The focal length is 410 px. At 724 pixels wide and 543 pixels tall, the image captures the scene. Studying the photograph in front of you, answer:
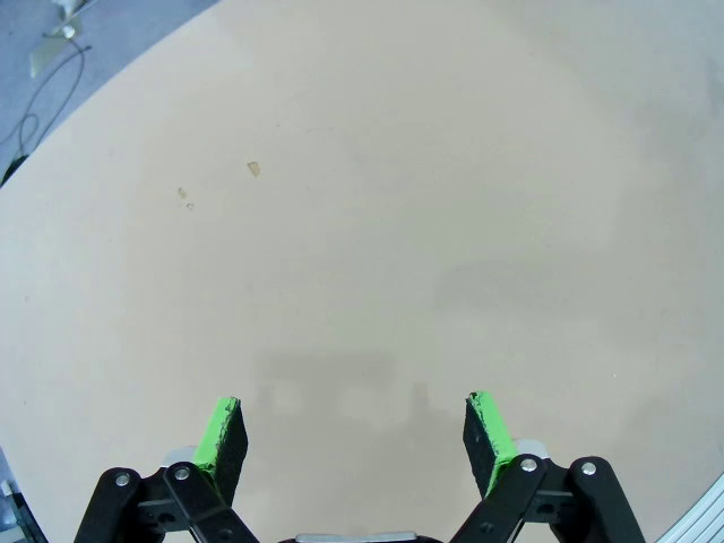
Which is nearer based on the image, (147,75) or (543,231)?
(543,231)

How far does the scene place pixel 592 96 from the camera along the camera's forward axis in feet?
0.841

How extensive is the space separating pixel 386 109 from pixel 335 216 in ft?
0.281

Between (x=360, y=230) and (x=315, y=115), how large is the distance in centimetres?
9.2

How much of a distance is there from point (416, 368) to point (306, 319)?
75mm

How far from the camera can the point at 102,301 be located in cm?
27.1

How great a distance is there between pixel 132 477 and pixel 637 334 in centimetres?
28.3

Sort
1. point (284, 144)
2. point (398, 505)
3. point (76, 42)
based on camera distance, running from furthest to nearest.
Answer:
point (76, 42) > point (284, 144) > point (398, 505)

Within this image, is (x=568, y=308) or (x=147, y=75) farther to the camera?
(x=147, y=75)

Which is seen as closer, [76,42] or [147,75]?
[147,75]

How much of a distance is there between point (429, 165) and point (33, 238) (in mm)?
349

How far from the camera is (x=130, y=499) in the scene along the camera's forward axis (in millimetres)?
78

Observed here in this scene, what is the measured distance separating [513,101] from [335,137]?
0.427ft

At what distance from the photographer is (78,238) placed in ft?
0.925

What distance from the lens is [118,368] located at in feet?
0.858

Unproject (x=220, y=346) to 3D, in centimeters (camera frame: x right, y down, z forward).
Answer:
(-9.3, 4.5, 25.6)

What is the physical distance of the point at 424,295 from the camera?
0.814ft

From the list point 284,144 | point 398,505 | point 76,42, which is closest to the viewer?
point 398,505

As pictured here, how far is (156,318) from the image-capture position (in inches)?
10.38

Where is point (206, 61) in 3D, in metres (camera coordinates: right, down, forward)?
(-0.130, -0.181, 0.294)

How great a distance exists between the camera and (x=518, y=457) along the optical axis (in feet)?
0.318

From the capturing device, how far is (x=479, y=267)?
247 millimetres

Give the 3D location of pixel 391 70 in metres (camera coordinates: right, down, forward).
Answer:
(0.022, -0.151, 0.274)
